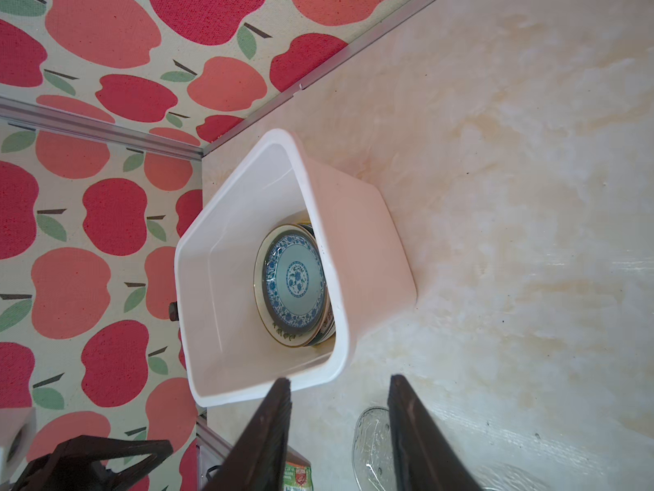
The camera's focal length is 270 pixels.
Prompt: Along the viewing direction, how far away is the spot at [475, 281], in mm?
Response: It's 312mm away.

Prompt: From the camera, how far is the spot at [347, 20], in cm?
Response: Maybe 42.7cm.

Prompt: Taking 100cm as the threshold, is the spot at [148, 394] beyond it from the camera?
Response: nope

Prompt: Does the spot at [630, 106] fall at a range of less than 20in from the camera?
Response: yep

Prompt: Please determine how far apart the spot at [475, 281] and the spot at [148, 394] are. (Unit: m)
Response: About 0.835m.

